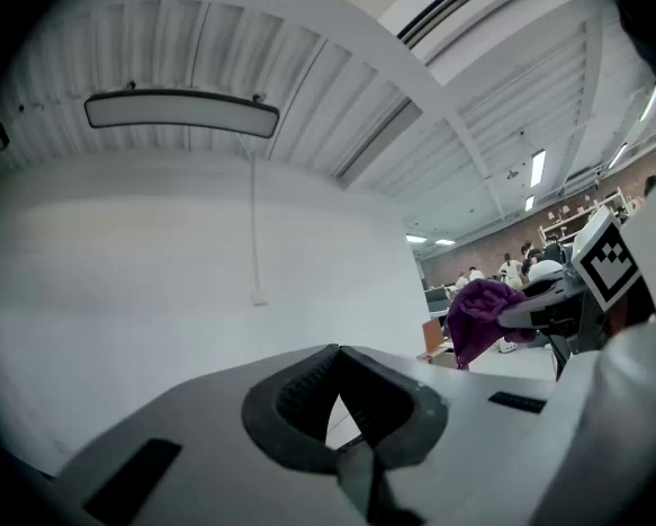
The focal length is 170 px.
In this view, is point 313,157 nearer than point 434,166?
Yes

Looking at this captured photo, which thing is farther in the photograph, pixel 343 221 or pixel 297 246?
pixel 343 221

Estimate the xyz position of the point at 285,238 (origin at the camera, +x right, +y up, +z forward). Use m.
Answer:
(-0.326, 0.188, 1.265)

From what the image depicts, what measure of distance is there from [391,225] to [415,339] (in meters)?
1.42

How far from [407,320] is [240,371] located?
6.397ft

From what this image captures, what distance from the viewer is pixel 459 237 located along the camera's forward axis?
15.225 ft

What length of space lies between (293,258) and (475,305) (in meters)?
1.17

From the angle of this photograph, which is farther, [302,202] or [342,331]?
[302,202]

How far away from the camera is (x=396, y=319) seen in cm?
160.7

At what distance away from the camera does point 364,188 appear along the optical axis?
203.2cm

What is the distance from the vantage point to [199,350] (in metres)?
0.77

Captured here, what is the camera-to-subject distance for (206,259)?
0.94 meters

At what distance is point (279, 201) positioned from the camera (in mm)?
1340

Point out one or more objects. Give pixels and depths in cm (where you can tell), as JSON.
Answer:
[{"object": "long lamp", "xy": [181, 112]}, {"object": "white wall", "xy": [143, 270]}, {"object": "purple cloth", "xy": [482, 313], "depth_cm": 16.2}]

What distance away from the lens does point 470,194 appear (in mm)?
2492

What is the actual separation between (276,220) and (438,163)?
6.859ft

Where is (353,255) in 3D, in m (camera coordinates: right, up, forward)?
(0.242, 0.074, 1.572)

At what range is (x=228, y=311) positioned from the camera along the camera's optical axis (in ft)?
3.03
